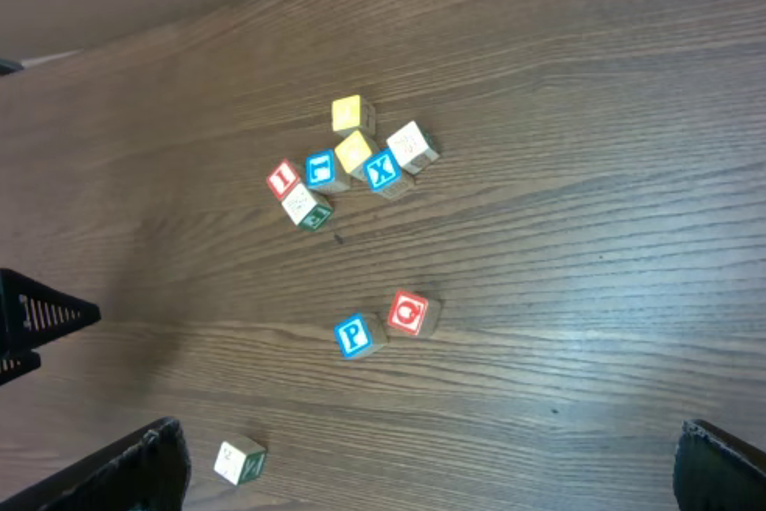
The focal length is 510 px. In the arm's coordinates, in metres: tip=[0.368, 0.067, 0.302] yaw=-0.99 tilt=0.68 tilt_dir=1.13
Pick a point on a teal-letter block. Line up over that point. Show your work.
Teal-letter block: at (351, 337)
Going straight down, the gripper lands at: (589, 360)
Offset right in the image ≈ -0.191 m
Offset up in the image ≈ 0.015 m
Image right, in the arm's axes = (cos(yaw), sin(yaw)) = (cos(-0.99), sin(-0.99)) = (0.549, -0.836)
Image up, in the arm's axes = (-sin(yaw), cos(yaw)) = (0.836, 0.549)
Move = offset right * image right + offset up * image up = -0.191 * (0.549, -0.836) + 0.015 * (0.836, 0.549) = (-0.092, 0.168) m
Goal = tip + move = (0.368, 0.067) + (-0.092, 0.168) = (0.276, 0.235) m
Length of the move = sqrt((-0.092)^2 + 0.168^2) = 0.192 m
Lined up before the move (within 0.02 m)? 0.192 >= 0.02, so no
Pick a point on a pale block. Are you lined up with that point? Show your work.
Pale block: at (240, 460)
Going straight down, the gripper lands at: (589, 360)
Offset right in the image ≈ -0.308 m
Offset up in the image ≈ -0.099 m
Image right, in the arm's axes = (cos(yaw), sin(yaw)) = (cos(-0.99), sin(-0.99)) = (0.549, -0.836)
Image up, in the arm's axes = (-sin(yaw), cos(yaw)) = (0.836, 0.549)
Move = offset right * image right + offset up * image up = -0.308 * (0.549, -0.836) + (-0.099) * (0.836, 0.549) = (-0.252, 0.203) m
Goal = tip + move = (0.368, 0.067) + (-0.252, 0.203) = (0.116, 0.270) m
Length of the move = sqrt((-0.252)^2 + 0.203^2) = 0.324 m
Lined up (within 0.02 m)? 0.324 >= 0.02, so no
